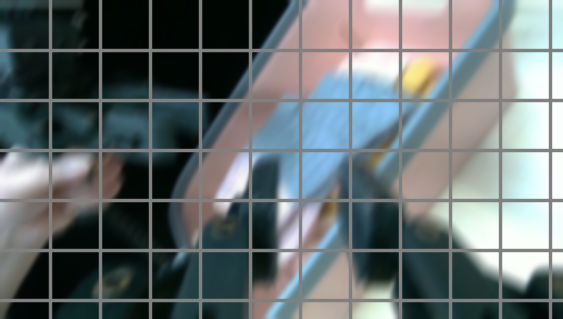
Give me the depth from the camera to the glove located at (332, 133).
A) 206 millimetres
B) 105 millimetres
A)
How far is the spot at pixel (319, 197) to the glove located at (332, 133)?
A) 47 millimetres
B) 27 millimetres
A)
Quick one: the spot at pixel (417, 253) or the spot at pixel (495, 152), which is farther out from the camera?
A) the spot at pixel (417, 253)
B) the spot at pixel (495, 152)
B)
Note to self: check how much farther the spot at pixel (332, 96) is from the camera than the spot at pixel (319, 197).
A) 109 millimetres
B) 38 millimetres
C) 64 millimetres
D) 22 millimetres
B)
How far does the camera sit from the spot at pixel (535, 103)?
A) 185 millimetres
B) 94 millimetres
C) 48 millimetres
A)
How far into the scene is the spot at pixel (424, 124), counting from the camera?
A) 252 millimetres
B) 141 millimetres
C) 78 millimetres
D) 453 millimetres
B)
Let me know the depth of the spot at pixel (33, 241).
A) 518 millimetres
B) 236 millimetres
B)
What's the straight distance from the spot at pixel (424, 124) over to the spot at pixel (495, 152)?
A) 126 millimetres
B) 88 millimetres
B)
